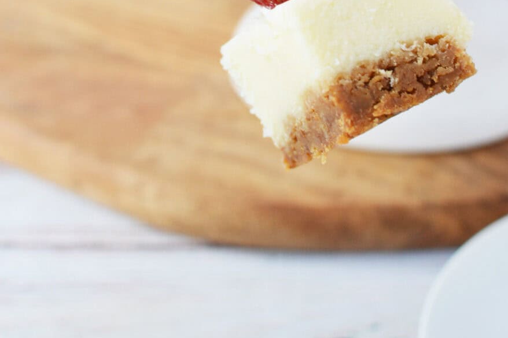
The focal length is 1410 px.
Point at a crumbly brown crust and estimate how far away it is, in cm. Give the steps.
Position in the image: (374, 96)
Opposite edges: (282, 148), (462, 49)
Apparent size = √((462 - 282)² + (148 - 49)²) = 205 px
Actual size ≈ 3.3 cm
Distance from the camera = focal length × actual size / apparent size = 1410 × 3.3 / 205 = 22.7 cm
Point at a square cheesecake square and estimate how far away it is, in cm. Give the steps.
Position in the image: (348, 55)
Opposite edges: (246, 101), (457, 8)
Apparent size = √((457 - 246)² + (101 - 8)²) = 231 px
Actual size ≈ 3.7 cm
Distance from the camera = focal length × actual size / apparent size = 1410 × 3.7 / 231 = 22.6 cm
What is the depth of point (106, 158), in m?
0.375
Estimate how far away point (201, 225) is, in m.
0.360
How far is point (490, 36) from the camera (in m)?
0.426
